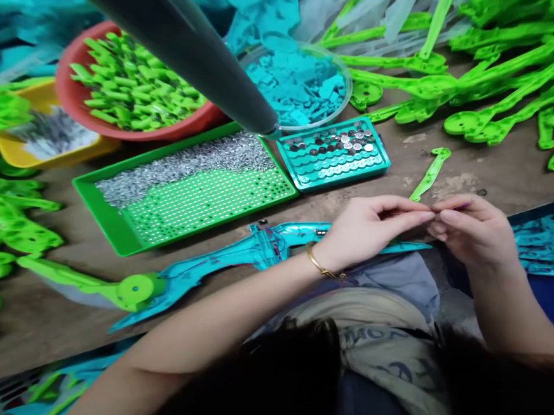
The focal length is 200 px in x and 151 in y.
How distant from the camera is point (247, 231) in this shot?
1.103 ft

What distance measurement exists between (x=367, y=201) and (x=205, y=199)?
0.247 m

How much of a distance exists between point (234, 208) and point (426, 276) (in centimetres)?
38.5

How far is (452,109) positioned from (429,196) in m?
0.180

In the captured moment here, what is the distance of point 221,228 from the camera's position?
1.147ft

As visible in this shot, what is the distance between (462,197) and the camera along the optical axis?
0.146m

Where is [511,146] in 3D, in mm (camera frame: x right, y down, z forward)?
(334, -126, 201)

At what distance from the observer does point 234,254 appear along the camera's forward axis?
0.325 m

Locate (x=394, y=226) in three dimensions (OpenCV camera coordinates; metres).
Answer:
(0.099, 0.022, 0.155)

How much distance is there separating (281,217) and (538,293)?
782 millimetres

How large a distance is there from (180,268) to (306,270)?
0.756ft

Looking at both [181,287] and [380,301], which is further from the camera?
[181,287]

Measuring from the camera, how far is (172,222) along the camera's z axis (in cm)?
36.4

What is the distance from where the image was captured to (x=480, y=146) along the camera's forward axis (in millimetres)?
217

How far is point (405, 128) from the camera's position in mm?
260

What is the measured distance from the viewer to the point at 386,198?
6.54 inches

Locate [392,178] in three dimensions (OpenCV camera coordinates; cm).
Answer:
(16.2, -5.8, 26.3)

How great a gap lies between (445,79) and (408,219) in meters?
0.238

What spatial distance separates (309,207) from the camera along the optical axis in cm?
30.4
